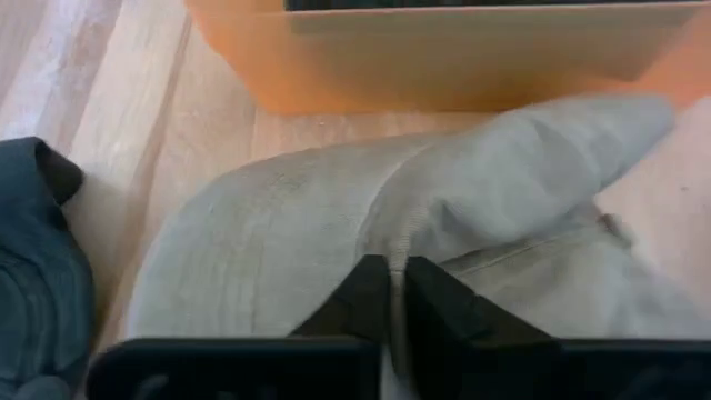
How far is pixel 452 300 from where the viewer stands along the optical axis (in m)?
0.073

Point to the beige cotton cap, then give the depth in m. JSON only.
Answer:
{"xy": [334, 238], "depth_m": 0.117}

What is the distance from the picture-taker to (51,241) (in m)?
0.134

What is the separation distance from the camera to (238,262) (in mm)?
120

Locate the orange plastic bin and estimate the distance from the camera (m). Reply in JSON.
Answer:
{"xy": [467, 56], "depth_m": 0.145}

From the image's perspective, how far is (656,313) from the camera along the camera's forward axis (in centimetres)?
12.2

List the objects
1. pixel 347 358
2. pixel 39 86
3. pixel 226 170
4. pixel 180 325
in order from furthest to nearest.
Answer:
1. pixel 39 86
2. pixel 226 170
3. pixel 180 325
4. pixel 347 358

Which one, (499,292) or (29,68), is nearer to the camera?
(499,292)

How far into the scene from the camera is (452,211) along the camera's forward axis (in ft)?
0.372

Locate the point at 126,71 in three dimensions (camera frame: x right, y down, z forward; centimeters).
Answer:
(-13.0, -7.4, 20.1)

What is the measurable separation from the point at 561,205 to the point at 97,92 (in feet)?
0.765

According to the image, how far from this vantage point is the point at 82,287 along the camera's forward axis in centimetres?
14.4

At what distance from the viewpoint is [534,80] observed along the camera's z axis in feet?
0.525

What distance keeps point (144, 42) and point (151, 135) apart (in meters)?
0.066

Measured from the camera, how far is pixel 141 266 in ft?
0.525

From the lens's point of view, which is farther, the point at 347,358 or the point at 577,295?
the point at 577,295

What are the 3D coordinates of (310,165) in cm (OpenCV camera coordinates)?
(-1.8, -1.5, 14.0)

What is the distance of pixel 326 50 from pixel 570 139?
96 mm

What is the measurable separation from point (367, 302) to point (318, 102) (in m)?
0.129
